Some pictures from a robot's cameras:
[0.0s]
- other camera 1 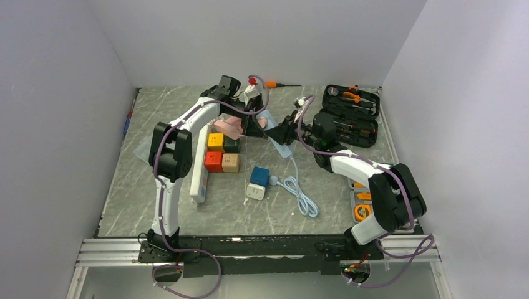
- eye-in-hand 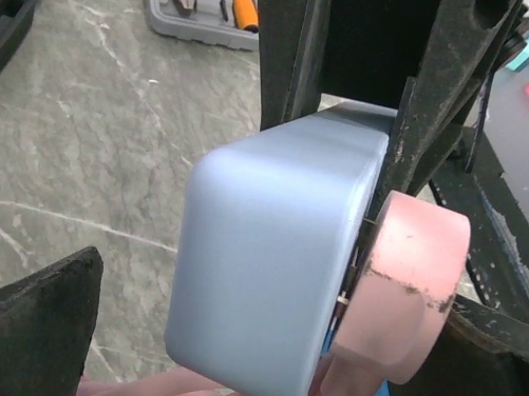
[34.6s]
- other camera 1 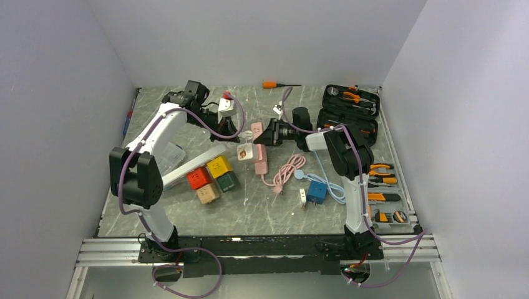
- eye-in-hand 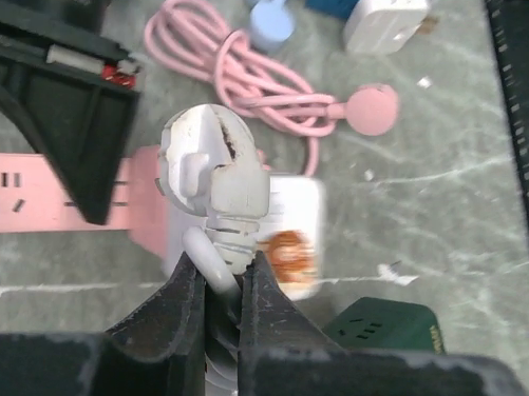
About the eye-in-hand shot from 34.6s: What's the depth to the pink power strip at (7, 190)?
24.4 cm
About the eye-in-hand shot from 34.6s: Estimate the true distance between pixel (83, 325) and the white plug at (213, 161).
24.3 cm
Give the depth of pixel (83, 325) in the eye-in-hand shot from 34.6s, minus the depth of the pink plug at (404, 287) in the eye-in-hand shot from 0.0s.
23.7 cm
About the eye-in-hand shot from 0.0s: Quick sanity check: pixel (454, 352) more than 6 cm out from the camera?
Yep
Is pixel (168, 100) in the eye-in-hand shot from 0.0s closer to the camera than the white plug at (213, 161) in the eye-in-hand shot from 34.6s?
Nope
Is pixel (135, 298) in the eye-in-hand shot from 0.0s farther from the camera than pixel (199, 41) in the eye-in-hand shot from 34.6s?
Nope
